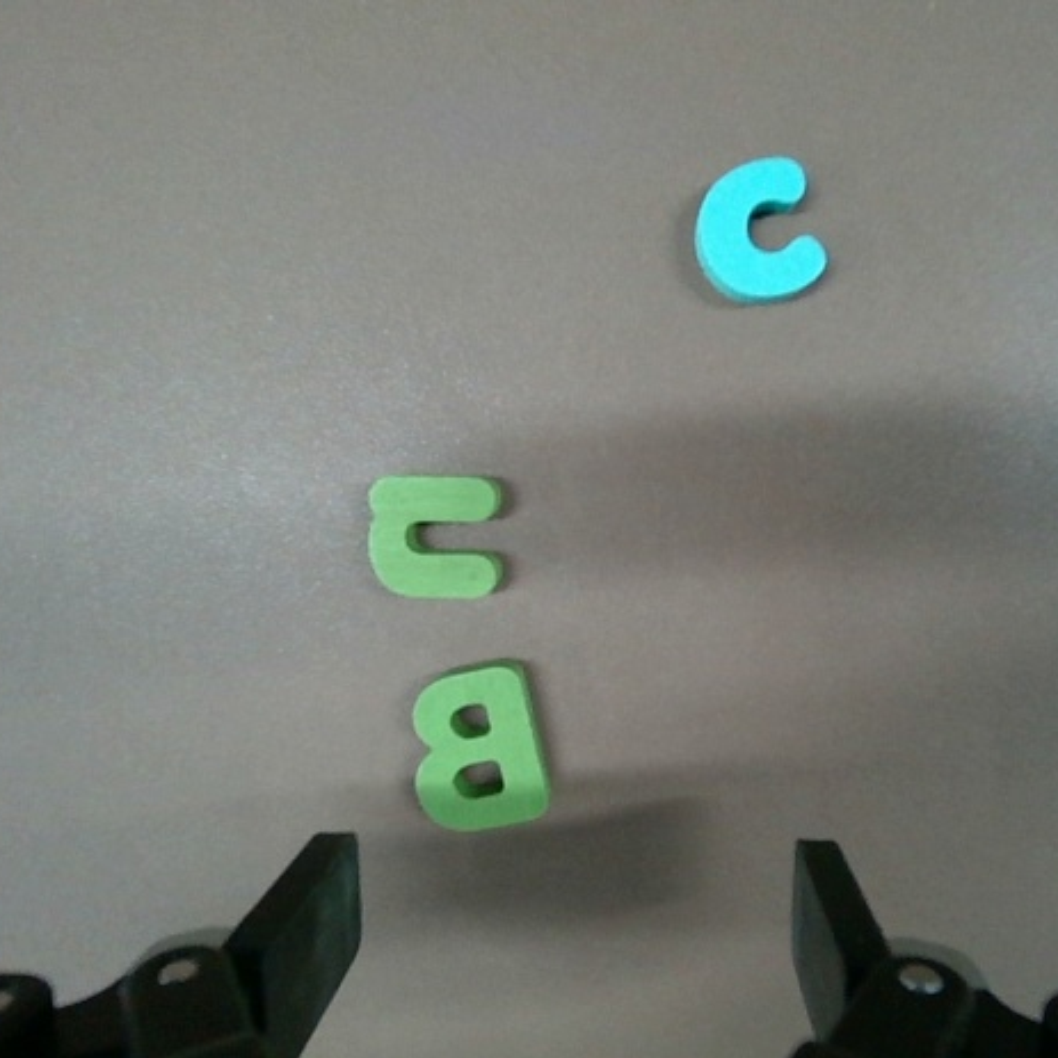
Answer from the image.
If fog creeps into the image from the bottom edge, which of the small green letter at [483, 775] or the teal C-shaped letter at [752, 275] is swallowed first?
the small green letter

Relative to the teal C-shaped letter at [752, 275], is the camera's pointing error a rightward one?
no

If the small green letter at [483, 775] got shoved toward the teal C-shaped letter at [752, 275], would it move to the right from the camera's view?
yes

